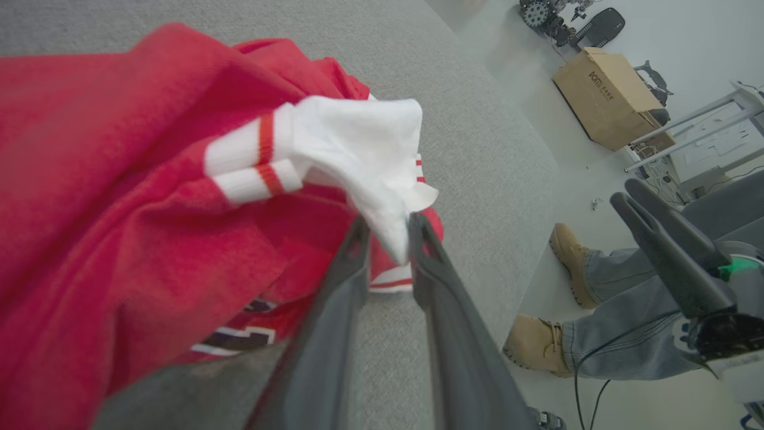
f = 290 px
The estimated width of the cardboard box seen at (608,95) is 67.6 centimeters.
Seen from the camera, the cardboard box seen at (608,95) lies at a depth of 173.2 centimeters.
